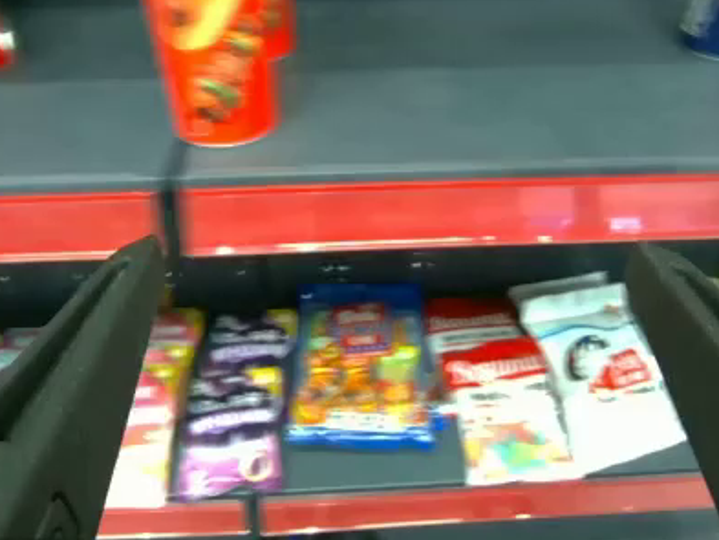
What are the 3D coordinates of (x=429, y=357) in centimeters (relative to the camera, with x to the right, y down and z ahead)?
(8.6, 11.1, 74.3)

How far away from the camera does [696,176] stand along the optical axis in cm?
36.3

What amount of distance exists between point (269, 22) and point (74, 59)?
0.168 meters

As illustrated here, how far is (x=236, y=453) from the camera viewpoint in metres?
0.656

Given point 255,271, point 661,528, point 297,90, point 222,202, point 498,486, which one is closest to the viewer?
point 222,202

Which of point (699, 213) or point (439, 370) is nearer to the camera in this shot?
point (699, 213)

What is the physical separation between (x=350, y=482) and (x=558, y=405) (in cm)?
26.4

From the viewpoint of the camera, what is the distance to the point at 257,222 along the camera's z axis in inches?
14.02

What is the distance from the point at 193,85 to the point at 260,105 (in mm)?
43

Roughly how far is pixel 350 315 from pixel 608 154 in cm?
45.2

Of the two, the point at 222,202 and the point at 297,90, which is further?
the point at 297,90

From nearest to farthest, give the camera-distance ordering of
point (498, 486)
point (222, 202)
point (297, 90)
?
point (222, 202), point (297, 90), point (498, 486)

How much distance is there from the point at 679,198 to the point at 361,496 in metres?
0.445

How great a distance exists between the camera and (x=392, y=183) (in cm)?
35.4

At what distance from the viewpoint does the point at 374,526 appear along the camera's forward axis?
65.8 centimetres

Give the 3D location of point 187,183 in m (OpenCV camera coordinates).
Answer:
(-0.102, -0.050, 0.354)

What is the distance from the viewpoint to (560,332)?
741 mm

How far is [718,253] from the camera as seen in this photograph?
84.4cm

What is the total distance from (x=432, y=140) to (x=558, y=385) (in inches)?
17.20

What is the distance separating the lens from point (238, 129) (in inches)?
14.80

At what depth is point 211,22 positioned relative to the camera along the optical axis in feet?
1.103

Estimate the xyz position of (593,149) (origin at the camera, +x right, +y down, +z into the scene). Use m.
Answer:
(0.146, -0.075, 0.376)

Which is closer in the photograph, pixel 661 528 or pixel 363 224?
pixel 363 224
